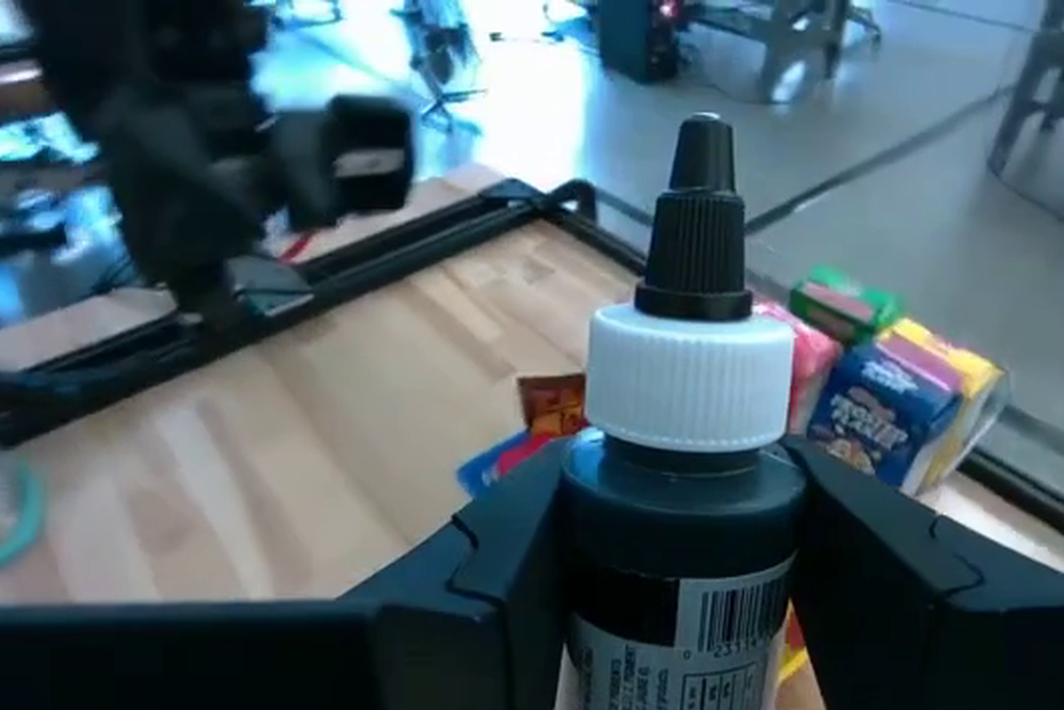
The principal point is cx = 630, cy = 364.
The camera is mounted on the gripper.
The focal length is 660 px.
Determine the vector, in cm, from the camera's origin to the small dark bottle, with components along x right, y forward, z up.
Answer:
[0.7, 8.5, -1.6]
